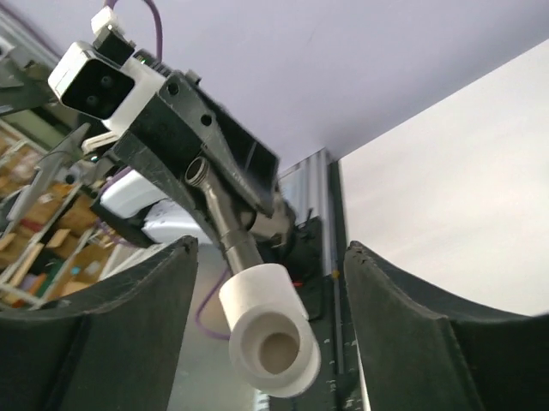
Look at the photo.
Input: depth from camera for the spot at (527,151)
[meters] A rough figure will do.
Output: around 0.41 m
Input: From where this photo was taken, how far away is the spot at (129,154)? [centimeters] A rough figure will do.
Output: around 24 cm
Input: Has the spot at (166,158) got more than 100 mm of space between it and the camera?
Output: yep
